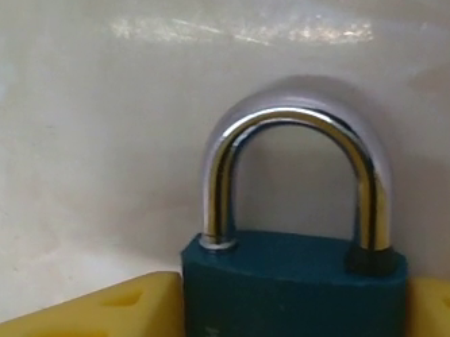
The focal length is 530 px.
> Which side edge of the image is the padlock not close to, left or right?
Left.
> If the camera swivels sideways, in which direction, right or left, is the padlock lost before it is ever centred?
Left.
